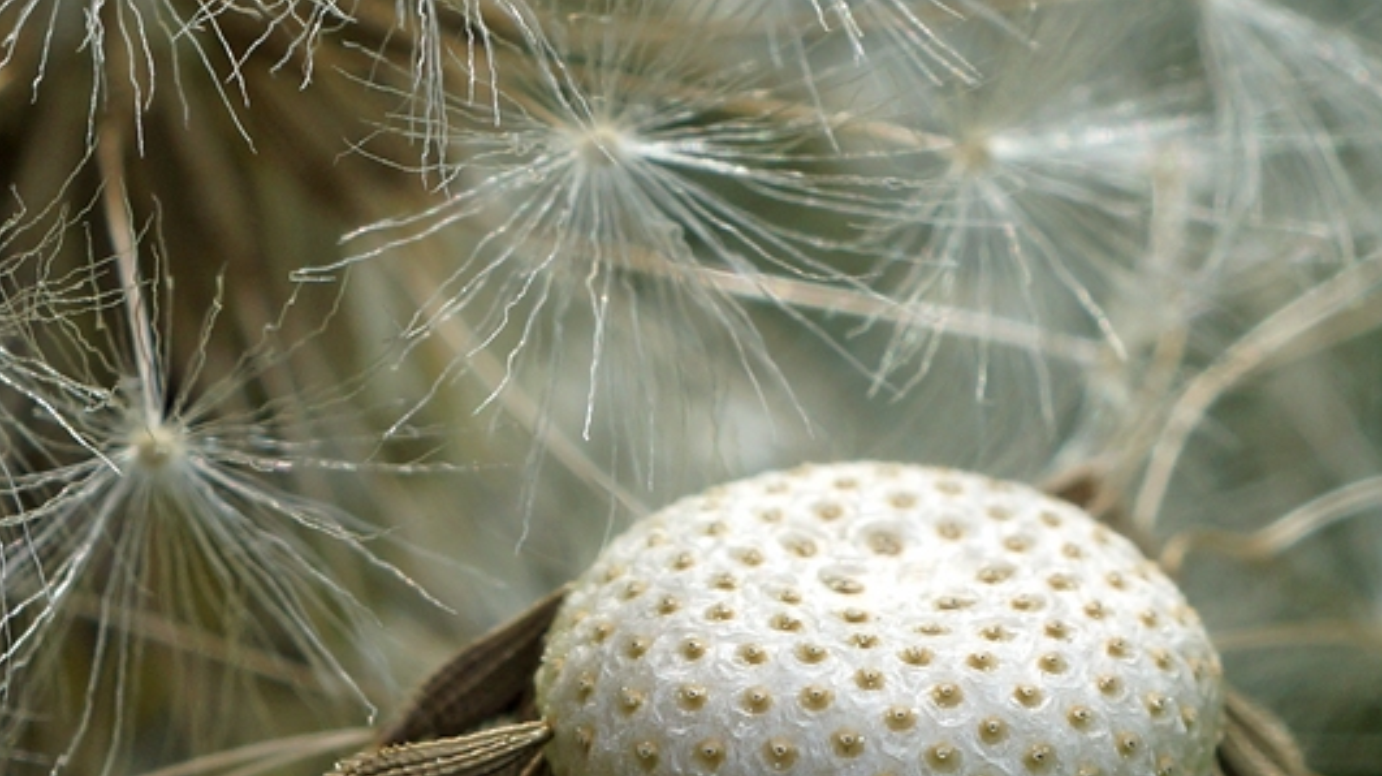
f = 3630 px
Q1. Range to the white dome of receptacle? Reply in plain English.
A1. 2.5 in from the camera.

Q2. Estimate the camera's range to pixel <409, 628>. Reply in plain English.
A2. 3.1 in, roughly.

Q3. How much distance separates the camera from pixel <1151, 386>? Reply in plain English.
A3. The depth is 3.2 in.

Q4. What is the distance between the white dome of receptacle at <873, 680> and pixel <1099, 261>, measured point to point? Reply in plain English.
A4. Best guess: 0.8 in.

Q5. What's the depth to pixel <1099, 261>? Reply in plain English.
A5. Somewhere near 3.1 in.

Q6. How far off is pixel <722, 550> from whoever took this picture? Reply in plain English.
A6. Roughly 2.6 in from the viewpoint.

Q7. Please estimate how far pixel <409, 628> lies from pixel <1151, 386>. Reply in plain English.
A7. Roughly 0.7 in.

